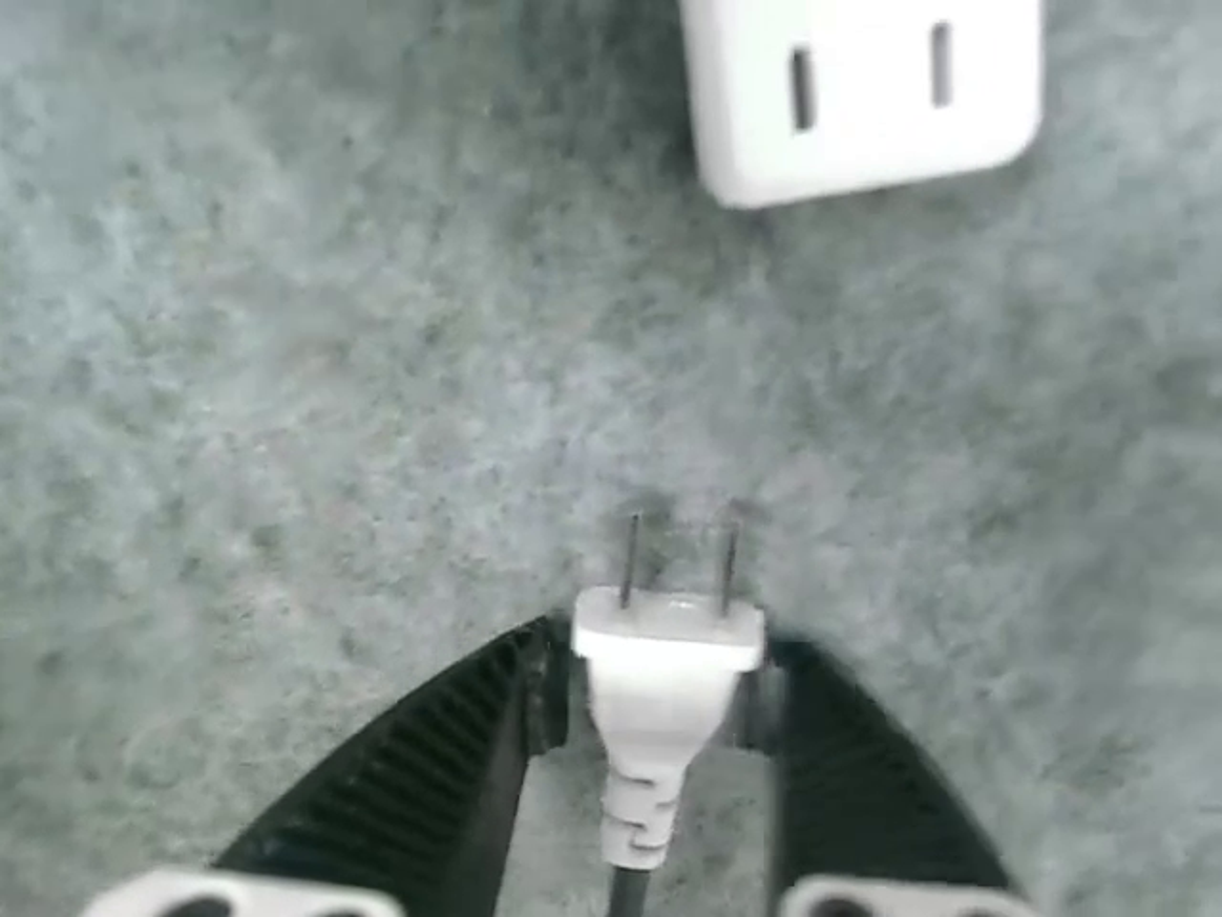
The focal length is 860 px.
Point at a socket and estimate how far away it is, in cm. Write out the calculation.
Pixel: (863, 96)
Opposite edges: (690, 105), (1043, 105)
Size in pixels = 1043 − 690 = 353 px
Real size ≈ 3.0 cm
Depth = focal length × real size ÷ size in pixels = 860 × 3.0 ÷ 353 = 7.3 cm
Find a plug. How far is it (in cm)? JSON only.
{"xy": [665, 703], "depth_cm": 11.0}
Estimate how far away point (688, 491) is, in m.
0.113
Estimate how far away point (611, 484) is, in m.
0.114
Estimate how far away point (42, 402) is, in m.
0.113
